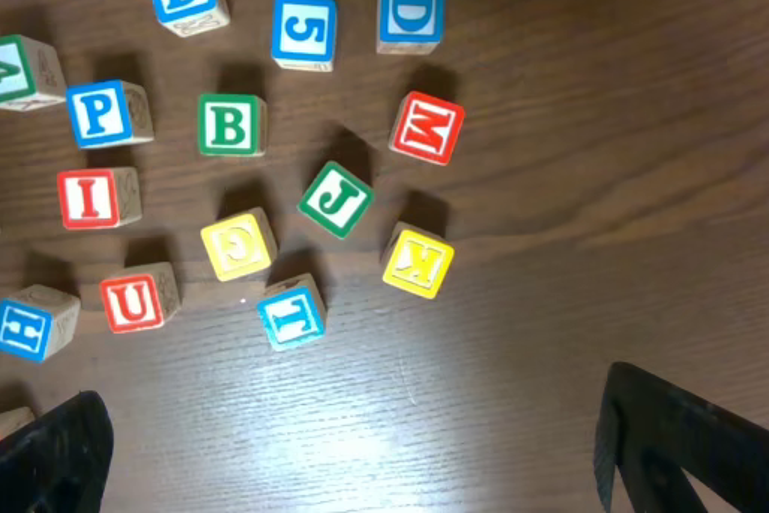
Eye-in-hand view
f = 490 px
(1) If the robot collected items in top-down order as shown in the photo, which of the green-faced cube near x=338, y=198 or the blue-framed block near x=23, y=320 would be collected earlier? Format: JSON
Solution: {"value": "the green-faced cube"}
(2) Were this image turned on its side clockwise, would the green-faced cube near x=338, y=198 be shown above or below the blue-framed block near x=23, y=320? Format: JSON
Solution: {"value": "below"}
(3) Packing a shelf left to right in the order shown in the photo, does the blue-framed block near x=23, y=320 go in after or before the yellow block near x=422, y=256? Format: JSON
Solution: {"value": "before"}
